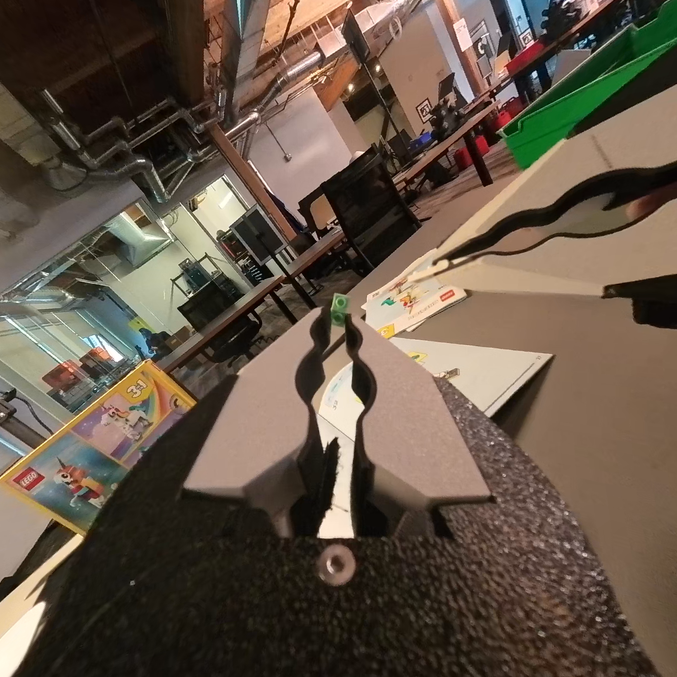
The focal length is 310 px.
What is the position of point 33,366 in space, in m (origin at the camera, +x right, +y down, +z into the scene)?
(-4.607, 0.444, 4.630)

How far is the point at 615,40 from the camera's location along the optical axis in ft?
1.264

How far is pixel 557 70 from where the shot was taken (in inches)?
127.12

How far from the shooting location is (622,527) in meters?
0.120

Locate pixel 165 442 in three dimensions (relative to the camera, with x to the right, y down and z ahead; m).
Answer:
(-0.041, 0.025, 0.072)

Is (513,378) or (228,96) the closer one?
(513,378)

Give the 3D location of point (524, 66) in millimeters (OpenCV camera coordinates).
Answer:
(1934, -2810, 3378)

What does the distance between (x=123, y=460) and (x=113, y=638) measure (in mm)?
425

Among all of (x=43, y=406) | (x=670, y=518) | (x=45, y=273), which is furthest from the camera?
(x=45, y=273)

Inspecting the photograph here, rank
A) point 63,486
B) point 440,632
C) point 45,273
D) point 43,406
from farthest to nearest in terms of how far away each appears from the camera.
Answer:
point 45,273, point 43,406, point 63,486, point 440,632

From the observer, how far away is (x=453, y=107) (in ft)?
9.861

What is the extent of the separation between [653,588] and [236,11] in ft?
14.373

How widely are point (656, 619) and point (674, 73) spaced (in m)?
0.176

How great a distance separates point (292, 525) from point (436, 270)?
0.166 m

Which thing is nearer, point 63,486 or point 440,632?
point 440,632

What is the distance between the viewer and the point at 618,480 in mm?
132

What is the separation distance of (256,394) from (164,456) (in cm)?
2.7

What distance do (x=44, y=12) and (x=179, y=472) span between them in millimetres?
4511

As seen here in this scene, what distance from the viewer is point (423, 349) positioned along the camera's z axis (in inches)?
11.57

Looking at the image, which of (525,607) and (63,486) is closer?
(525,607)

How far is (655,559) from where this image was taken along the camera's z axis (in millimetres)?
108

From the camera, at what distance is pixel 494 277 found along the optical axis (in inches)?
5.30

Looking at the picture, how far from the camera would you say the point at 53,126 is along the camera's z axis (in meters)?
2.854
